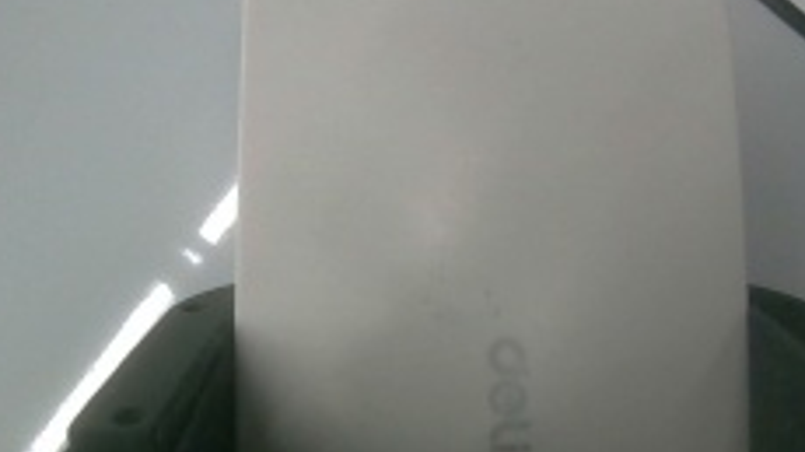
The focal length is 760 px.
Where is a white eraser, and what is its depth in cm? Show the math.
Location: (484, 324)
Edge pixels: (236, 304), (743, 304)
Size in pixels = 743 - 236 = 507 px
Actual size ≈ 6.0 cm
Distance from the camera = focal length × actual size / size in pixels = 760 × 6.0 / 507 = 9.0 cm
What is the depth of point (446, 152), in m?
0.09
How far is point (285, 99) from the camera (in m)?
0.09
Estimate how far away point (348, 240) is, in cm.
8.8
